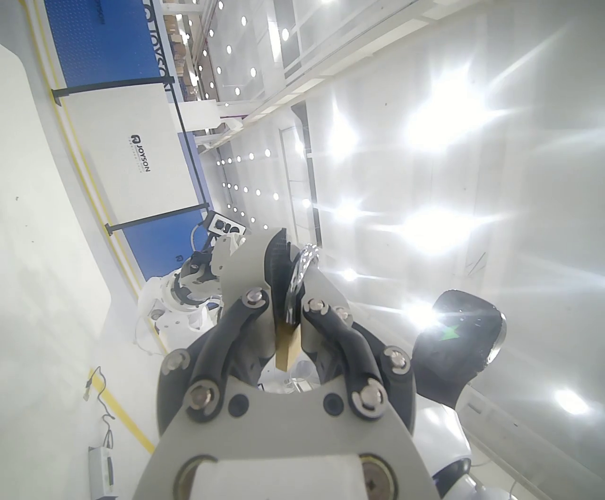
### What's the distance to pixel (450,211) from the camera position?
Roughly 379 cm.

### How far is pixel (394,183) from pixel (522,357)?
Roughly 363 cm.

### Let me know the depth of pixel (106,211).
Roughly 258 cm.

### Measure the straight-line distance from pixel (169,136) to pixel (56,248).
Roughly 276 cm.

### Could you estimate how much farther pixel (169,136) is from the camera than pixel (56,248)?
Roughly 220 cm.

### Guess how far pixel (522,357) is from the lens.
Roughly 333 cm.

